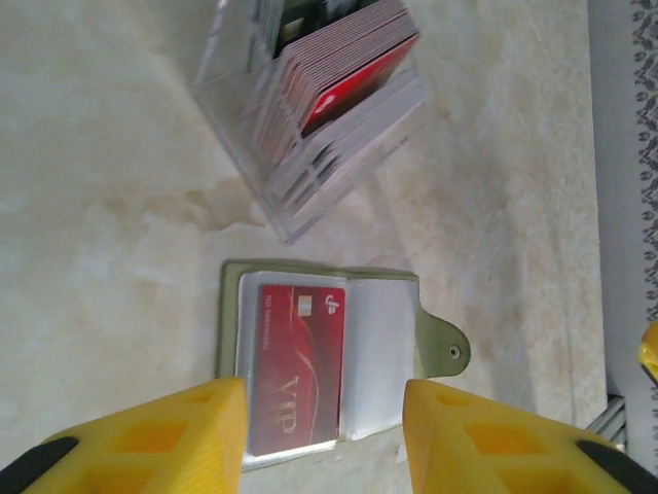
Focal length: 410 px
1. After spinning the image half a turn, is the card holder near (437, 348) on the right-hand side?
no
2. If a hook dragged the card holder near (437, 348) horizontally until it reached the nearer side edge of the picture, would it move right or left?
right
